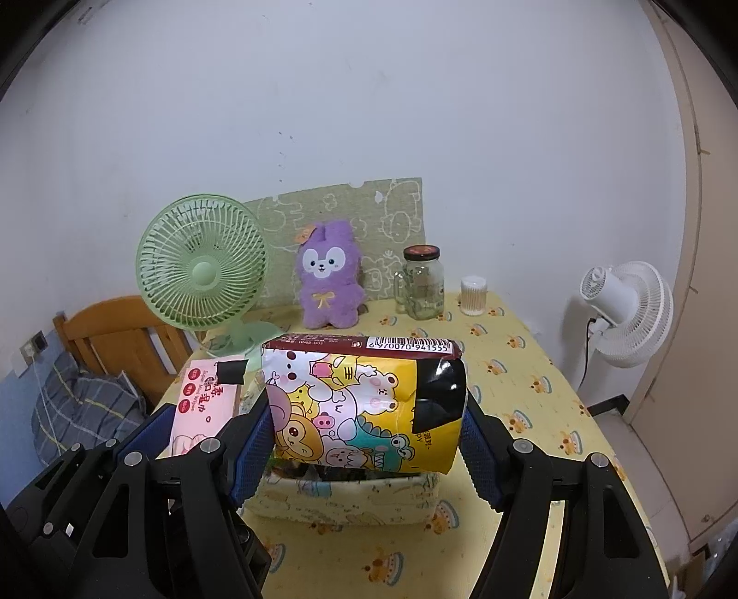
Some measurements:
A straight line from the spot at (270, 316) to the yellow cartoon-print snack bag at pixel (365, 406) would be 24.1 in long.
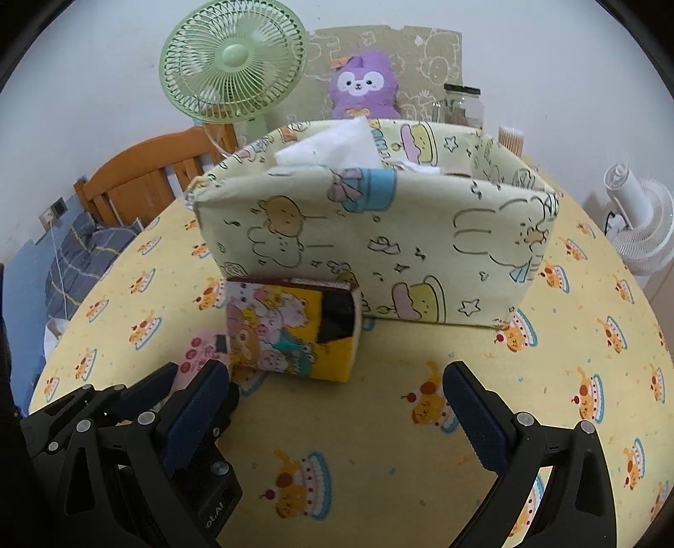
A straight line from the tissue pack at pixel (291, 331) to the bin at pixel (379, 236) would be 2.5 in long.
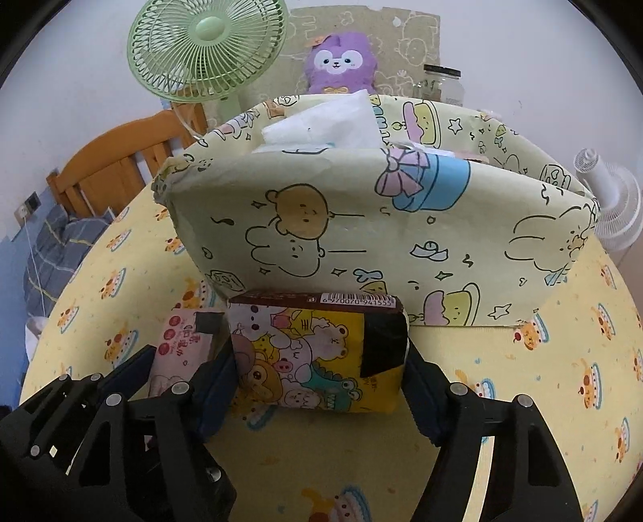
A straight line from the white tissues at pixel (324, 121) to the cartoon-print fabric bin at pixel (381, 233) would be 4.8 in long.
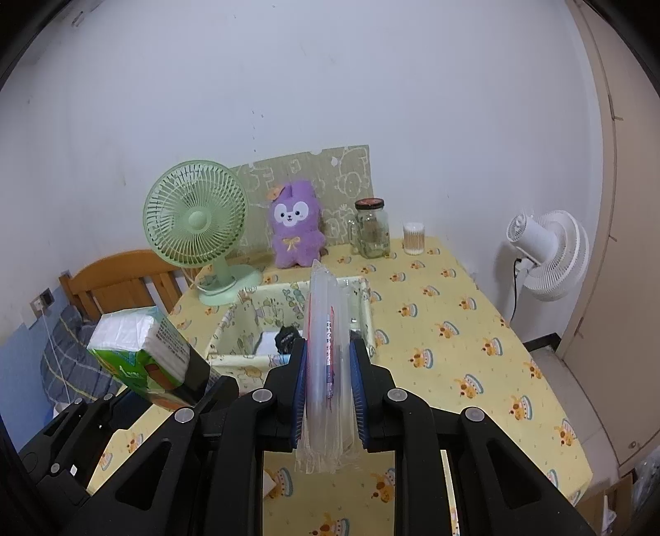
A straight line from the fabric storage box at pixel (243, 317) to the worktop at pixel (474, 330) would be 14.5 in long.
